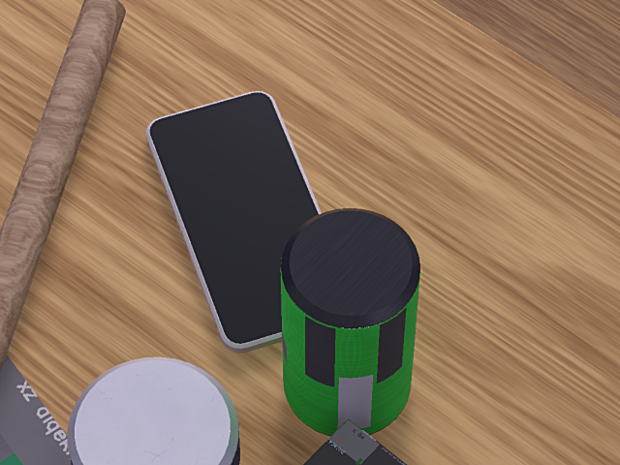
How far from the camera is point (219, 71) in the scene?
1.235 meters

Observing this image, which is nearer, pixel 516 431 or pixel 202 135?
pixel 516 431

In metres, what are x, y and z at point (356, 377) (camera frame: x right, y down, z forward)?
(0.022, 0.070, 1.052)

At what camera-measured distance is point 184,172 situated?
1188 millimetres

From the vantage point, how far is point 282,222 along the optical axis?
1.171 m

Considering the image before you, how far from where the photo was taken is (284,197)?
3.871ft

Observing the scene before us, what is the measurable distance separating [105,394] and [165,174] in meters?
0.154

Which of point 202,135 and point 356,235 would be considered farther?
point 202,135

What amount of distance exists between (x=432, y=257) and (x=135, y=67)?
208 mm

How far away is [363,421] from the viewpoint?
3.588ft

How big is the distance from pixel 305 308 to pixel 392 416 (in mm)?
117

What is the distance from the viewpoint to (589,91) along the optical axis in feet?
7.781

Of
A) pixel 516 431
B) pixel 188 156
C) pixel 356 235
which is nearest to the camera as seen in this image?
pixel 356 235

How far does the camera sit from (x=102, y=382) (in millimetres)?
1089

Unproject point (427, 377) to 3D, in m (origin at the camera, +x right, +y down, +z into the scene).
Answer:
(0.061, 0.075, 1.130)

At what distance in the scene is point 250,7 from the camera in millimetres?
1259

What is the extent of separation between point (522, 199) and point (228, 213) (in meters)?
0.161
